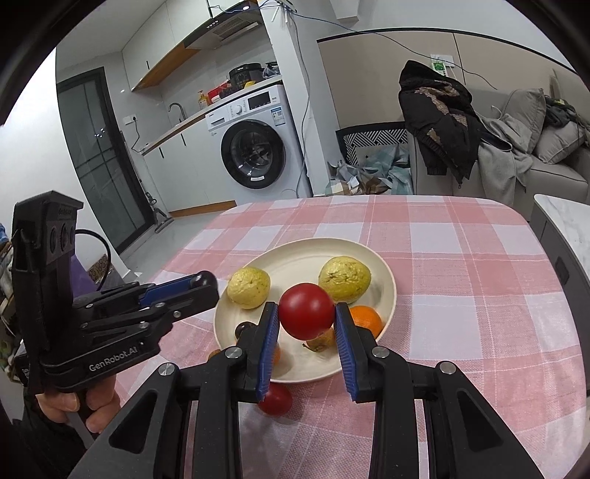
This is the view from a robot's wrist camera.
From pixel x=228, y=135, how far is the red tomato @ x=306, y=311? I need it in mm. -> about 1499 mm
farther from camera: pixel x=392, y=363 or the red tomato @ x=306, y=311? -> the red tomato @ x=306, y=311
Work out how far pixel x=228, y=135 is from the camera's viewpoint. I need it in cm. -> about 126.5 cm
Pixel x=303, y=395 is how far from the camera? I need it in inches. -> about 6.6 in
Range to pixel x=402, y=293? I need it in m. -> about 0.229 m
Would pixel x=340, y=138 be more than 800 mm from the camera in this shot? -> yes
